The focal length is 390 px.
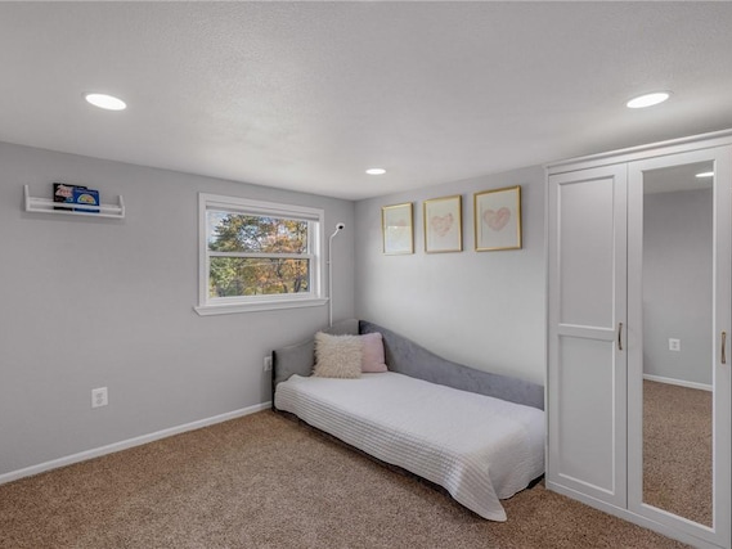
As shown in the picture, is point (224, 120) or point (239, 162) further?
point (239, 162)

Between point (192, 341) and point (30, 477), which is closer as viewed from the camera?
point (30, 477)

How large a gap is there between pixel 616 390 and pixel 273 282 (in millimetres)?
2973

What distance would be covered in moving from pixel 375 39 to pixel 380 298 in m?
3.15

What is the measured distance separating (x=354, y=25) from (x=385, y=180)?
7.43ft

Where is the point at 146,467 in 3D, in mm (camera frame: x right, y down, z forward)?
(-1520, 1330, 2650)

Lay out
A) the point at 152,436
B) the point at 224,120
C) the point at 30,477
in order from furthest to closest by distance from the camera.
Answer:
the point at 152,436 → the point at 30,477 → the point at 224,120

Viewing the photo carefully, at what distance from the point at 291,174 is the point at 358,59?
6.16 feet

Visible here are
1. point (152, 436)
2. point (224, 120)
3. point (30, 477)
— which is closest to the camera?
point (224, 120)

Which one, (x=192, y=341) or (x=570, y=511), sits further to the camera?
(x=192, y=341)

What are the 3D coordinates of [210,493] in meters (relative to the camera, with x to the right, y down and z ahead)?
(-0.96, 1.34, 2.37)

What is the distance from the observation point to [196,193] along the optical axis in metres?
3.30

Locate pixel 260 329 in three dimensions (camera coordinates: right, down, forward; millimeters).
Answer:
(-1023, 533, 3741)

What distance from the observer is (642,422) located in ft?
7.04

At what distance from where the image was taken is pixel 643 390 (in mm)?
2143

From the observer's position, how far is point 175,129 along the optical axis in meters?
2.23

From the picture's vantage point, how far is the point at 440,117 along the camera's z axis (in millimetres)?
2102

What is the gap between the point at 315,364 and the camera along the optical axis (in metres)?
3.92

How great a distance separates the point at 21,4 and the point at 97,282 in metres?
2.03

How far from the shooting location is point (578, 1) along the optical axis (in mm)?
1207

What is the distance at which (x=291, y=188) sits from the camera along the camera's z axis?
12.7 ft

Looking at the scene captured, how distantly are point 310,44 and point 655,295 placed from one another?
2102 mm

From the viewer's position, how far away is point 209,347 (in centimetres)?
338
